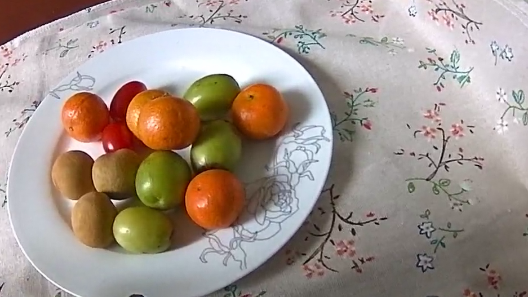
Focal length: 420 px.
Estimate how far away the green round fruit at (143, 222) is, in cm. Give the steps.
True size ≈ 2.3 cm
Edge pixels: (143, 205), (143, 253)
Apparent size = 253 - 205 = 48 px
Depth = focal length × true size / apparent size = 420 × 2.3 / 48 = 20.1 cm
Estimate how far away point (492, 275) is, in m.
0.20
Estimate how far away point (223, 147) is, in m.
0.21
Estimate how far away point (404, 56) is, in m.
0.28
